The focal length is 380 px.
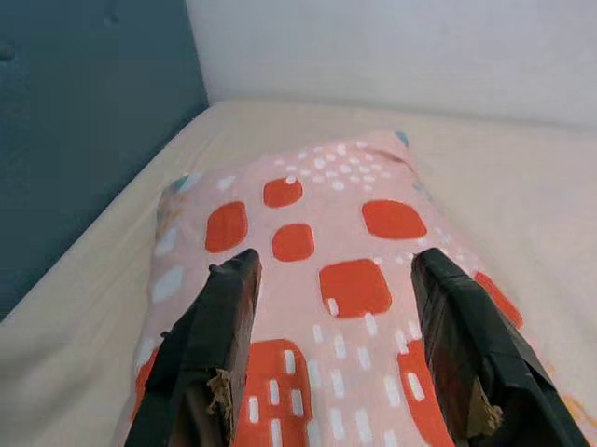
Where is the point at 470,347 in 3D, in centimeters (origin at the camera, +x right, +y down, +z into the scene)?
(3.2, 2.4, 7.1)

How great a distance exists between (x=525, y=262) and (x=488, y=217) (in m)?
0.09

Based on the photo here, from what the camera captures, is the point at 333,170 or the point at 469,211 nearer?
the point at 333,170

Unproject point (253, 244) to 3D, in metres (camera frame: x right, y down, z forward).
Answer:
(-0.040, 0.022, 0.338)

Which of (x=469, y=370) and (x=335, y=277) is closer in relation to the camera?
(x=469, y=370)

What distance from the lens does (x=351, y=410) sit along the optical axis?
0.23 metres

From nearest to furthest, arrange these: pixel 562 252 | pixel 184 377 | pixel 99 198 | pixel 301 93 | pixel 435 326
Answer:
pixel 184 377, pixel 435 326, pixel 562 252, pixel 99 198, pixel 301 93

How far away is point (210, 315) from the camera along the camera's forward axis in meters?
0.07

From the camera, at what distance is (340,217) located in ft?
1.16

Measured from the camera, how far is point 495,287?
0.31 m

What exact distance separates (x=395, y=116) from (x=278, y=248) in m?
0.58

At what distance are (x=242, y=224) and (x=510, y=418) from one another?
314 mm

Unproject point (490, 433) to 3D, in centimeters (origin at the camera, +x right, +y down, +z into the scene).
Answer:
(3.3, 3.7, 6.5)

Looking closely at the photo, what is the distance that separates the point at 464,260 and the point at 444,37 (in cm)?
56.2

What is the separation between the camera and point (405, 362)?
0.24 meters

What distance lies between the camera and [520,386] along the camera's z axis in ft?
0.20

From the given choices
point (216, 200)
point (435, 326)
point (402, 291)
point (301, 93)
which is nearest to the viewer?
point (435, 326)

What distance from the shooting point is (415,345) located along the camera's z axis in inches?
9.92

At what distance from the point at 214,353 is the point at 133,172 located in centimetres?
72.5

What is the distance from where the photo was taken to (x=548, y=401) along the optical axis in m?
0.06

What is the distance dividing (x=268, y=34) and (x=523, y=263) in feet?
2.16

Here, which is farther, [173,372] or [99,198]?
[99,198]

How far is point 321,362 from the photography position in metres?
0.25
